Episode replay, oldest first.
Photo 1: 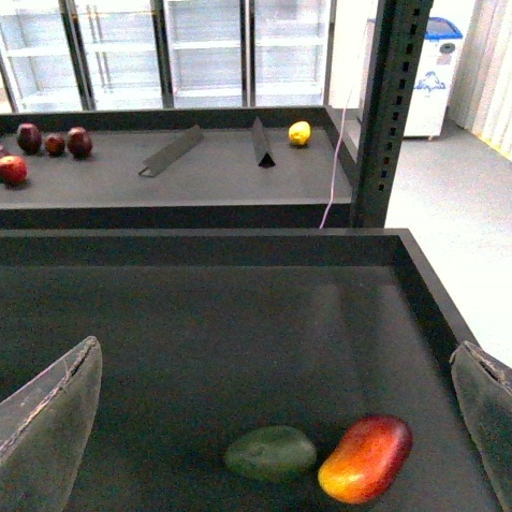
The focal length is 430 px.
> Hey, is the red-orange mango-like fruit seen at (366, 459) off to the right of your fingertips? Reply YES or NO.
YES
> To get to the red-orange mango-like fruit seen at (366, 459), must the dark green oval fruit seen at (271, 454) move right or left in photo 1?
Right
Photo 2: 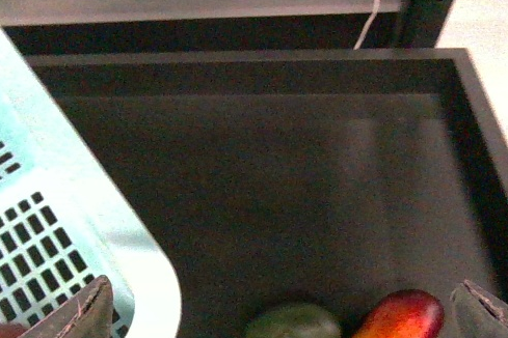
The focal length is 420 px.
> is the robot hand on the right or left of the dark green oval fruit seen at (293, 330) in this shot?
Left
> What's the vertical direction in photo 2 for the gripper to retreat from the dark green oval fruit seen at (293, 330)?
Up
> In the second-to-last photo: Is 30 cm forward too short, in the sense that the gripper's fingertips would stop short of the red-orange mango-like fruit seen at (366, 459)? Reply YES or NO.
NO
